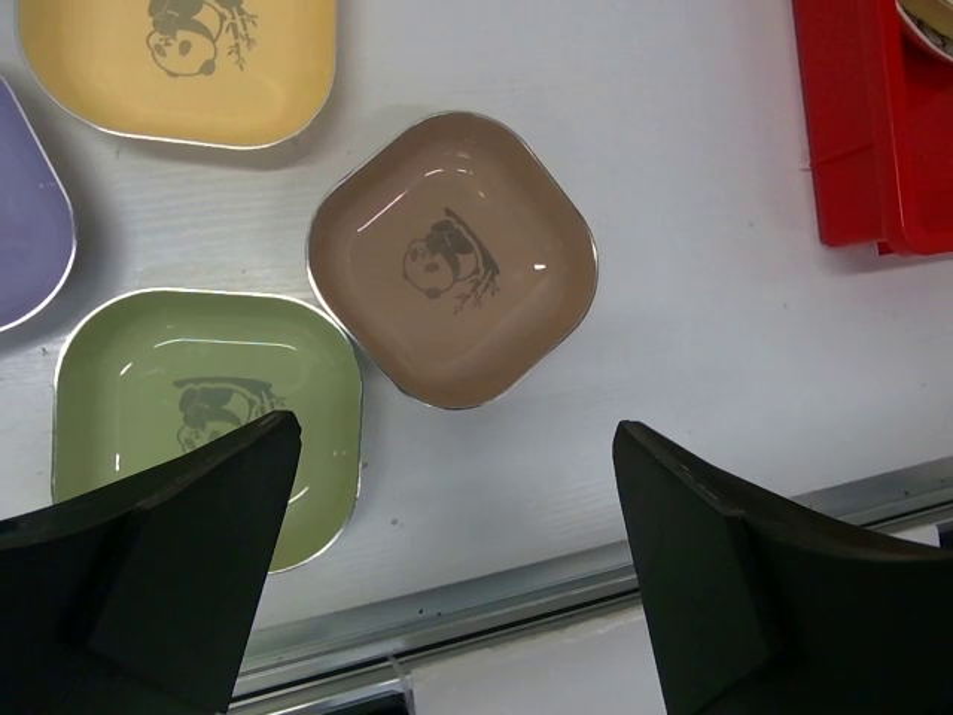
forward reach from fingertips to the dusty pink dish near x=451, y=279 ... 7 in
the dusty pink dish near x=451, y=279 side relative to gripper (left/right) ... Left
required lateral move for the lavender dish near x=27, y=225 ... Left
